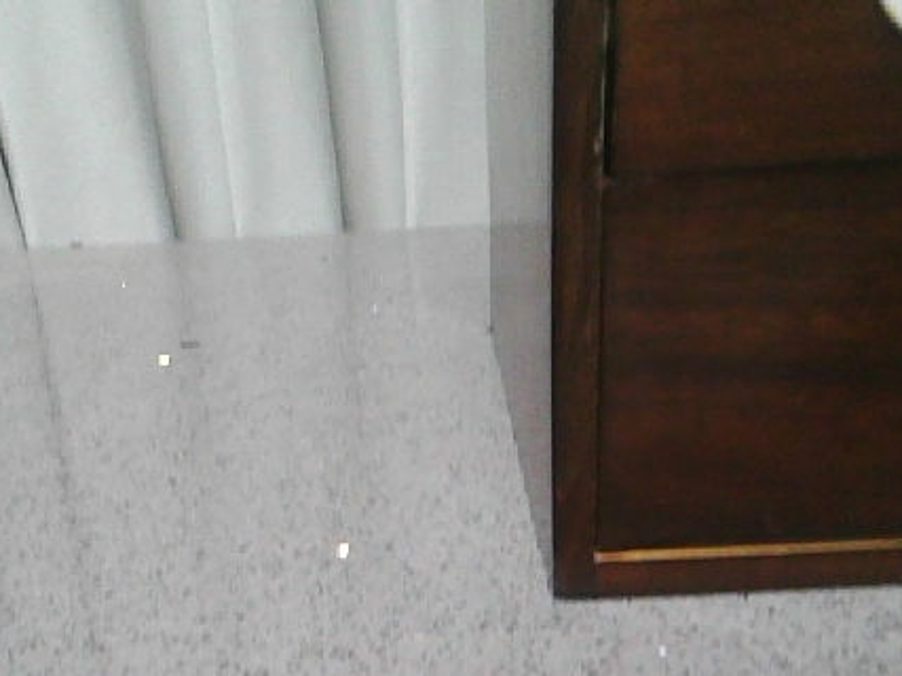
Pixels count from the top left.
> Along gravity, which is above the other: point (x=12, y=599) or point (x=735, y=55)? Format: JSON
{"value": "point (x=735, y=55)"}
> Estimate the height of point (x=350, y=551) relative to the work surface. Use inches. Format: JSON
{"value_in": 0}
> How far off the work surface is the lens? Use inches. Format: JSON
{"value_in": 7}
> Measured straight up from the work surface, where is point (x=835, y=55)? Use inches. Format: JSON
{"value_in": 6}
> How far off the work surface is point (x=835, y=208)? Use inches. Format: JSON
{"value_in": 4}
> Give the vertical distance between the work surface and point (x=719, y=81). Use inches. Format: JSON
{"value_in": 6}
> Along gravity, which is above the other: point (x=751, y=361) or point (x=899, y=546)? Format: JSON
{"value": "point (x=751, y=361)"}
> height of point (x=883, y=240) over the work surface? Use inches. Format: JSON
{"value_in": 4}
